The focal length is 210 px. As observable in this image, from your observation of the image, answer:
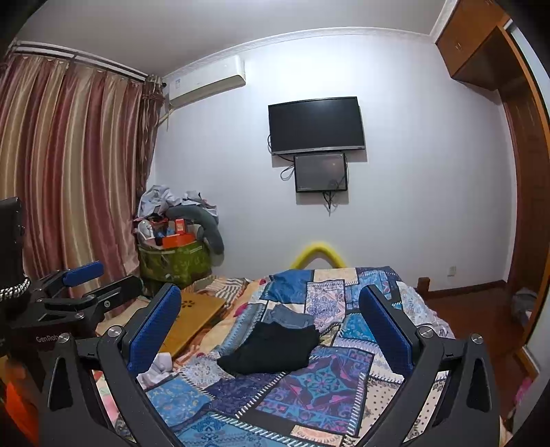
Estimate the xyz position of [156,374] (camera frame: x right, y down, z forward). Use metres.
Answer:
(-0.345, 0.450, 0.474)

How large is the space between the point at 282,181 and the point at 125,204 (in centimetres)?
140.8

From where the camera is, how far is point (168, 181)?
1.975m

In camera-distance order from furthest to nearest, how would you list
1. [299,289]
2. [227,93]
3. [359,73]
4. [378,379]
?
1. [227,93]
2. [359,73]
3. [299,289]
4. [378,379]

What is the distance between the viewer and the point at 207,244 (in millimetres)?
1830

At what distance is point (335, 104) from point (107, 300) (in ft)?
5.601

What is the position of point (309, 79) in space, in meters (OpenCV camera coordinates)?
(0.337, -1.235, 1.433)

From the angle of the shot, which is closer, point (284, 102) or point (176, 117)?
point (284, 102)

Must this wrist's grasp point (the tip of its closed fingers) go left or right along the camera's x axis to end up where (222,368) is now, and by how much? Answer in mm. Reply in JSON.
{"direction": "left", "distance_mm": 134}

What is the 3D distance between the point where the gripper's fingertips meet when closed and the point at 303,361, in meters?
0.423

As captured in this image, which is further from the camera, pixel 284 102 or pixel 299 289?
pixel 284 102

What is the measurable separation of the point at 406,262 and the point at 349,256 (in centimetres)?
51.3

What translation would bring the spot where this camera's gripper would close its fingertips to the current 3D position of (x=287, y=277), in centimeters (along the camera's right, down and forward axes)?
(8.7, 19.1, 84.5)

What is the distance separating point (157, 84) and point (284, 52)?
1361 millimetres

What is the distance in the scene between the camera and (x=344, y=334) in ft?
1.721

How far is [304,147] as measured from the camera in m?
1.498

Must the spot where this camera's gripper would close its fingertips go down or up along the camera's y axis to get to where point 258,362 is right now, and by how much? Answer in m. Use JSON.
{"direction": "down", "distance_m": 0.315}

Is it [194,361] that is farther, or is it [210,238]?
[210,238]

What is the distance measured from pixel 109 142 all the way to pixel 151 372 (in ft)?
5.929

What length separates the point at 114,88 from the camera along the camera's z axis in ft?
4.203

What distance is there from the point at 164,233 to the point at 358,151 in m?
1.721

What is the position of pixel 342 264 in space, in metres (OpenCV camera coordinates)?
(0.590, 0.286, 1.623)

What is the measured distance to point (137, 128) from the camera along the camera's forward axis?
1626 millimetres

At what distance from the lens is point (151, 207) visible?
1.808 metres

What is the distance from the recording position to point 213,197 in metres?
1.860

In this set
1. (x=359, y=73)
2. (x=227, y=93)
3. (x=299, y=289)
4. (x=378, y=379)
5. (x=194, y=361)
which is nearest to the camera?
(x=378, y=379)

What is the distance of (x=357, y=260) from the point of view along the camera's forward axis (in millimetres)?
1597
